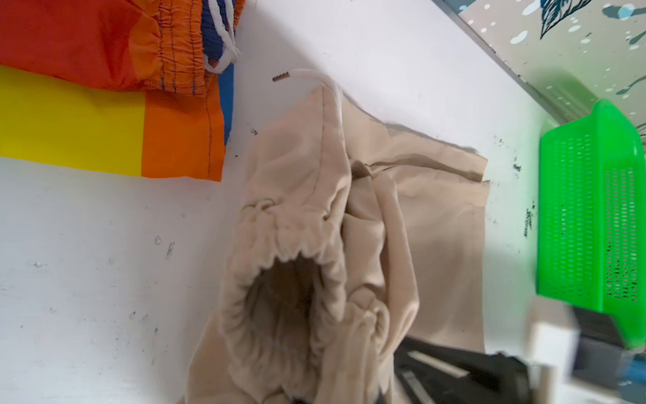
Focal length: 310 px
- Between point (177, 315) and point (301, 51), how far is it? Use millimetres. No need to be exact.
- Roughly 239 millimeters
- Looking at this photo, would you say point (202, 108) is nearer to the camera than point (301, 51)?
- Yes
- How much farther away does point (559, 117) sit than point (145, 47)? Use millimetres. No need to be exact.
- Roughly 445 millimeters
